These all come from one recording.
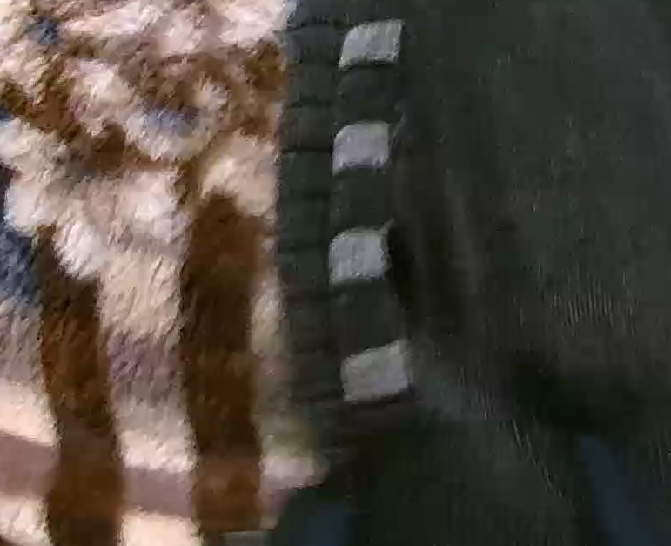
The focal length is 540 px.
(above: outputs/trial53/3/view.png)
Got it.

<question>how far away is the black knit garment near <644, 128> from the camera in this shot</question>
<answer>10.6 cm.</answer>
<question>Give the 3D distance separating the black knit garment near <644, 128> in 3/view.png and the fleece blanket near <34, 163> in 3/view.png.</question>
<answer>13.3 cm.</answer>
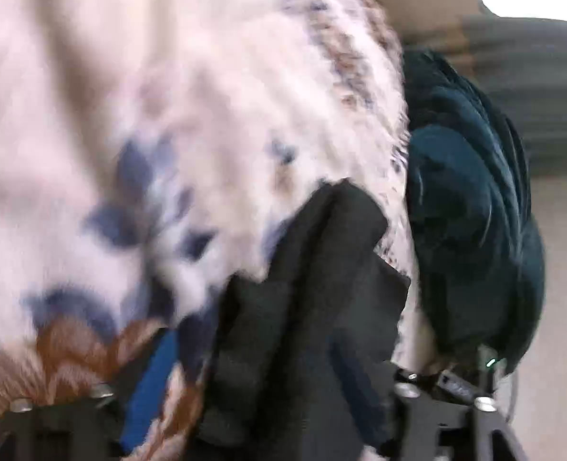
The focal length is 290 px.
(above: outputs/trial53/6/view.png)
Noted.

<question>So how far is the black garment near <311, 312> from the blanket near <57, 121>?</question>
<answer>17.5 cm.</answer>
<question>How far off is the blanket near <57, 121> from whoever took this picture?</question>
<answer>9.4 cm.</answer>
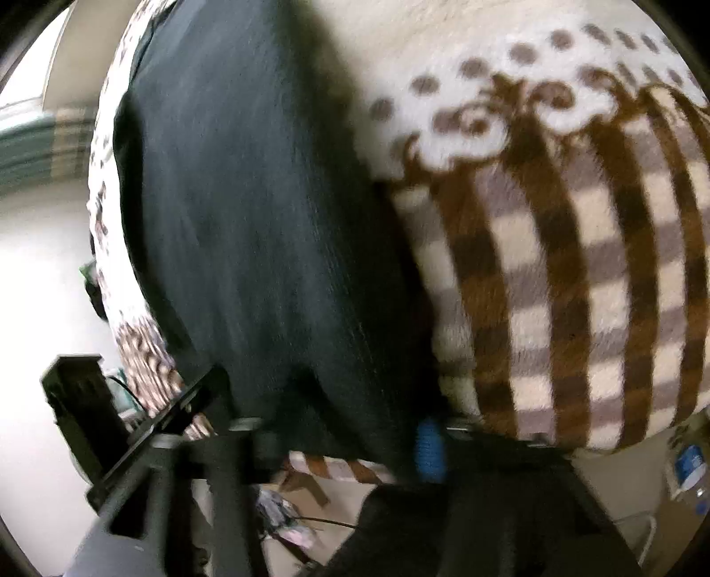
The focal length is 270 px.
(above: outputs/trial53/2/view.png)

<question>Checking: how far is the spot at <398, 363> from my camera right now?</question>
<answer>9.8 cm.</answer>
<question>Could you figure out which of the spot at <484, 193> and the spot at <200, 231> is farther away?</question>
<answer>The spot at <200, 231>.</answer>
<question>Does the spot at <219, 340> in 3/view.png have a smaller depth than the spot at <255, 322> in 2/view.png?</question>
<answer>Yes.</answer>
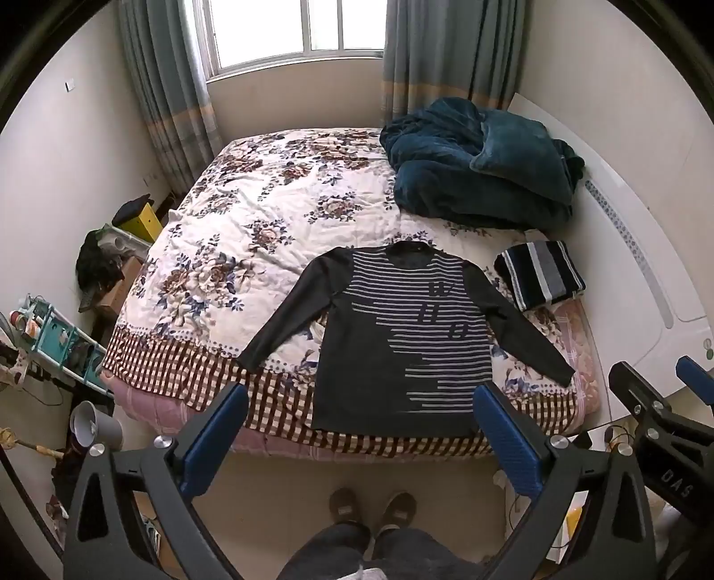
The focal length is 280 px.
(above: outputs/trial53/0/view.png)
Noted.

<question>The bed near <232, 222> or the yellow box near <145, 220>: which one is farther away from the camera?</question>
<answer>The yellow box.</answer>
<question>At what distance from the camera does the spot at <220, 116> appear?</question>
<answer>145.2 cm.</answer>
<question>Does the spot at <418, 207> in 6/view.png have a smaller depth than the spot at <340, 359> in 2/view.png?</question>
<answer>No.</answer>
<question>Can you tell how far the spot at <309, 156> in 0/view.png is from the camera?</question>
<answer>121.7 cm.</answer>
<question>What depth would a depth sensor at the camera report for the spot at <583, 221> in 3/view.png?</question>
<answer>10.1 cm.</answer>
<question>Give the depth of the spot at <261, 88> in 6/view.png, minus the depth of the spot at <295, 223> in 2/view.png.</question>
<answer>13.2 cm.</answer>
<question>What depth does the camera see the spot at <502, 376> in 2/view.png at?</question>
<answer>9.3 cm.</answer>
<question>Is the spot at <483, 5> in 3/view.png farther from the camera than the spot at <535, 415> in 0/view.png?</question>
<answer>No.</answer>
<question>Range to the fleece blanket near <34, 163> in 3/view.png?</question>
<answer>9.2 cm.</answer>
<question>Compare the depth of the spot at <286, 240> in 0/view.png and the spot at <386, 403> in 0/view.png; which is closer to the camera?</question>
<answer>The spot at <386, 403> in 0/view.png.</answer>
